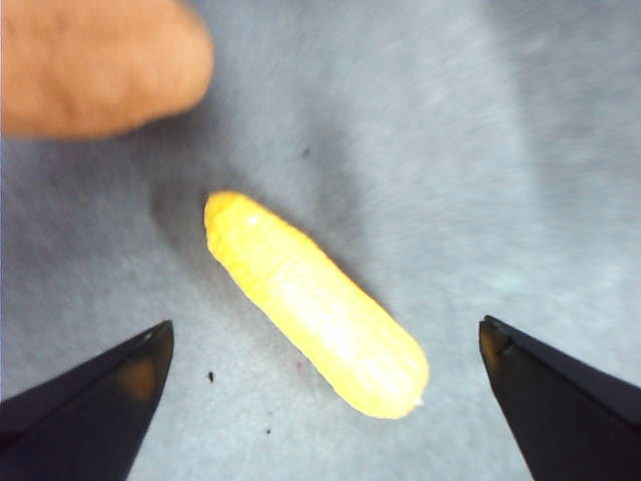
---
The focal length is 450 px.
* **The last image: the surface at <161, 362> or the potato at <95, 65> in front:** the surface at <161, 362>
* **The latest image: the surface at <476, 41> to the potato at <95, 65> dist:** 24.1 cm
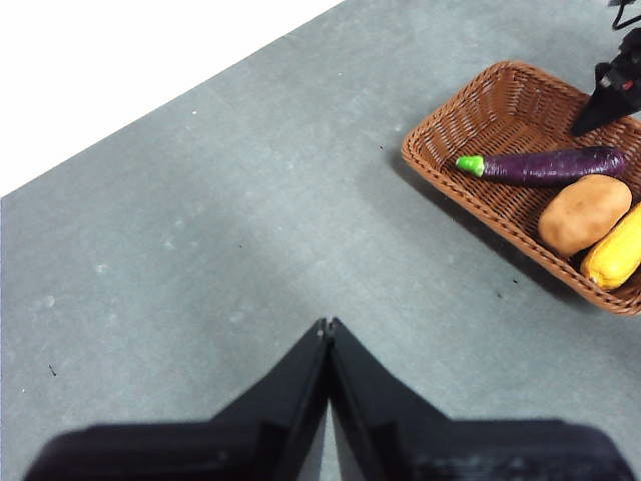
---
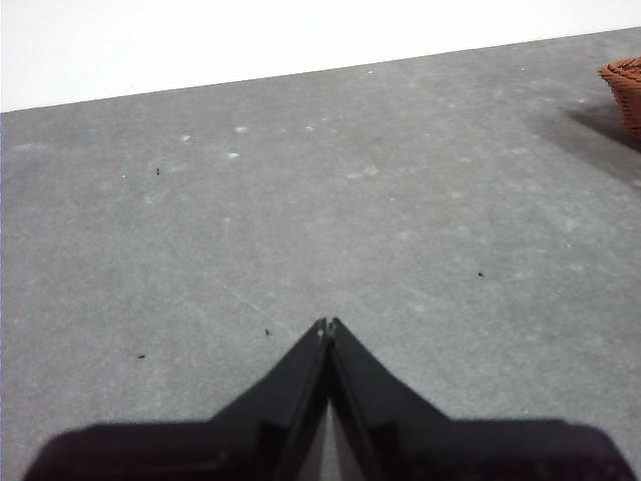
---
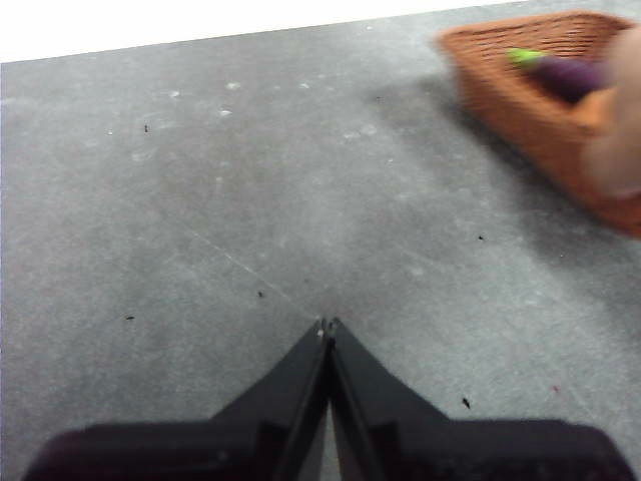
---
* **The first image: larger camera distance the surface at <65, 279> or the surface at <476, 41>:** the surface at <476, 41>
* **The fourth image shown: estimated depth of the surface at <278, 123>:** 44.1 cm
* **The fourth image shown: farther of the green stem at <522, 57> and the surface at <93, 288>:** the green stem at <522, 57>
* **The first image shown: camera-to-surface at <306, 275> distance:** 19.9 cm
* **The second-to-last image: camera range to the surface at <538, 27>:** 80.6 cm
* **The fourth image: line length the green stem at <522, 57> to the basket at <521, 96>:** 10.2 cm
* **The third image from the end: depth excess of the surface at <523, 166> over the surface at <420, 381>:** 8.7 cm
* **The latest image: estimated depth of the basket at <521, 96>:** 32.6 cm
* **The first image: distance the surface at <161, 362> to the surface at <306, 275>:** 8.7 cm
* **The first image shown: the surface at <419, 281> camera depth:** 26.3 cm
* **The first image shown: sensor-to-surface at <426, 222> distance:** 27.0 cm
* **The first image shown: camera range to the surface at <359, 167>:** 25.9 cm
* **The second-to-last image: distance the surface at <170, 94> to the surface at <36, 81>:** 18.1 cm
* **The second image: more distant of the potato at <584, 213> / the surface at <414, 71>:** the surface at <414, 71>
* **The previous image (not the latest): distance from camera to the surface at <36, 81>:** 64.0 cm
